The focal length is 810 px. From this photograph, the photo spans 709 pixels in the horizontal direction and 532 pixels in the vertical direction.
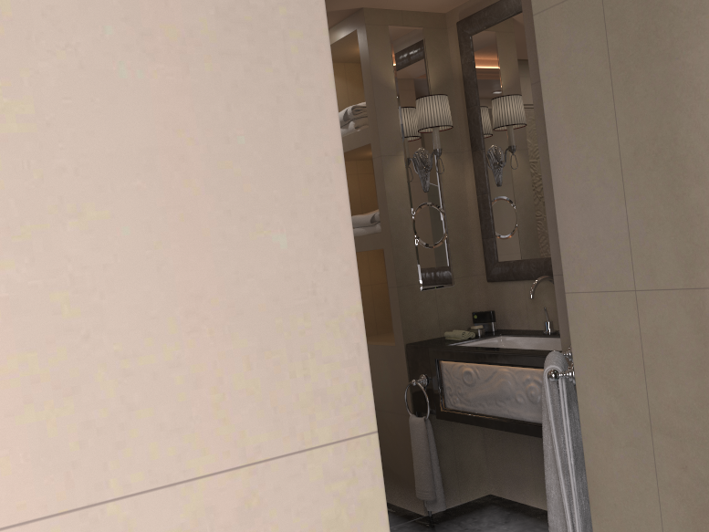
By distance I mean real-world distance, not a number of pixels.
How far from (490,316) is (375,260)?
937mm

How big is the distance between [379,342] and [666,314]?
2726 millimetres

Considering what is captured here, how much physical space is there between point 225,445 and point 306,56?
0.97ft

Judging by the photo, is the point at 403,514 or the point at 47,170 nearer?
the point at 47,170

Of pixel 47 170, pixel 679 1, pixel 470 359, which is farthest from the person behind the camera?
pixel 470 359

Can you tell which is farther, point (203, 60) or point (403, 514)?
point (403, 514)

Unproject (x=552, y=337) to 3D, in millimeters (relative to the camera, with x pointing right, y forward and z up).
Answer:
(880, 3563, -316)

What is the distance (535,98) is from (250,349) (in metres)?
2.25

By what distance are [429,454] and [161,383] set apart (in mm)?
3308

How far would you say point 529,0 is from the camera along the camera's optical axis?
2.62 meters

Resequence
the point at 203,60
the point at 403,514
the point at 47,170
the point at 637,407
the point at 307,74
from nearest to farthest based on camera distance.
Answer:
the point at 47,170
the point at 203,60
the point at 307,74
the point at 637,407
the point at 403,514

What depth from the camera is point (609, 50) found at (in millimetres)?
1648

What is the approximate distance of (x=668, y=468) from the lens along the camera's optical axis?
5.36ft

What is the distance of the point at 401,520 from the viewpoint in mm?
3927

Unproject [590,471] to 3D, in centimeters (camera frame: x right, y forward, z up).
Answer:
(54, 182, -47)

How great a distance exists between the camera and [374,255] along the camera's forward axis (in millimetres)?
4686

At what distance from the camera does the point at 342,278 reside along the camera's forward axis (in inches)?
24.7

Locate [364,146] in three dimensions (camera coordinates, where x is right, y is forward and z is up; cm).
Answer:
(5, 409, 60)

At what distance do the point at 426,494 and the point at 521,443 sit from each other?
55cm

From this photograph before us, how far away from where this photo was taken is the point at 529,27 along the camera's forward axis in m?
2.63

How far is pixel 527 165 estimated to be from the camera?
3.74 meters

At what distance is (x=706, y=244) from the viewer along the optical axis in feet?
4.92

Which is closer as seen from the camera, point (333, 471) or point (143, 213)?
point (143, 213)
